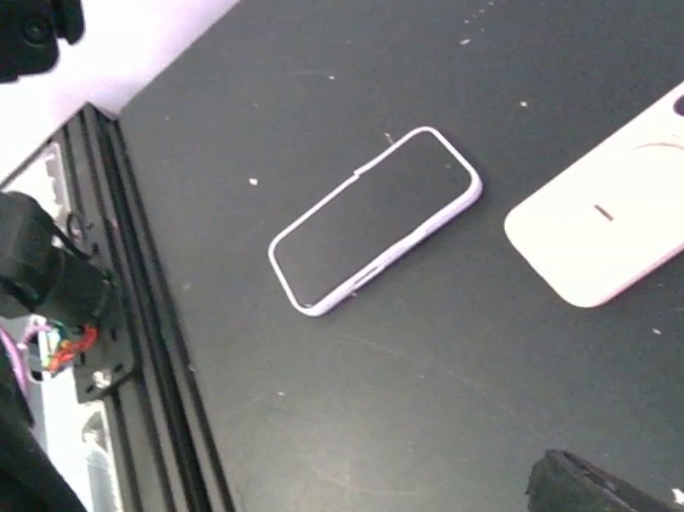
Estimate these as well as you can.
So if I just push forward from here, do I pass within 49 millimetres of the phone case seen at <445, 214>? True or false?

false

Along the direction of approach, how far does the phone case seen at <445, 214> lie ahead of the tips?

approximately 28.2 centimetres

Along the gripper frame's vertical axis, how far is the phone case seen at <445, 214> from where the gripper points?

down by 4.6 centimetres

